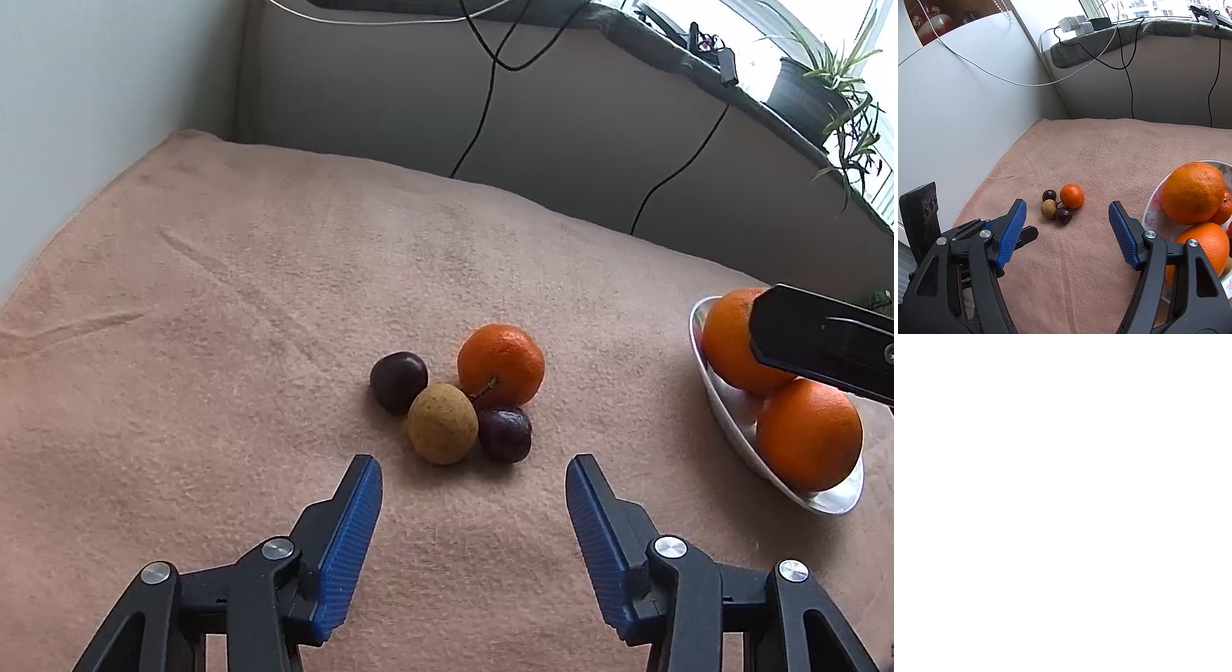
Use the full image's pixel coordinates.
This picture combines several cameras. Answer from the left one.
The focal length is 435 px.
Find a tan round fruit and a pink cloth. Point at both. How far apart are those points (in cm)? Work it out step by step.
Tan round fruit: pixel (442, 423), depth ≈ 15.4 cm
Pink cloth: pixel (215, 321), depth ≈ 16.9 cm
Difference across the image ≈ 11.2 cm
Depth difference = 16.9 − 15.4 = 1.5 cm
Straight-line distance = √(difference across the image² + depth difference²) = √(11.2² + 1.5²) = 11.3 cm
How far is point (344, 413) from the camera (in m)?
0.163
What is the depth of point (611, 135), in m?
0.426
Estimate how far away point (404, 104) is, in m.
0.390
